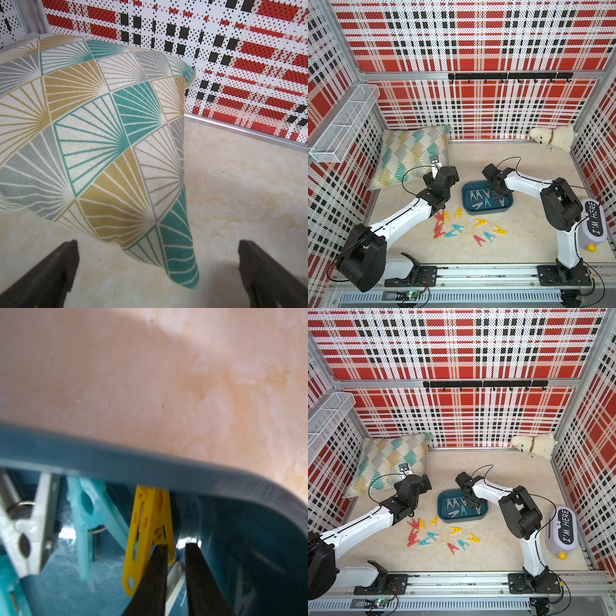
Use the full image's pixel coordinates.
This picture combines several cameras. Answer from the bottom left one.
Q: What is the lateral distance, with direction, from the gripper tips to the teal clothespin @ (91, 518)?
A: 1.6 inches to the left.
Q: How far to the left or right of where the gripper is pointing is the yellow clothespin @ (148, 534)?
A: 0.5 inches to the left.
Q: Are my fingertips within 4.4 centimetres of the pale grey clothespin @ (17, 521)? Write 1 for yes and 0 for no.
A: 0
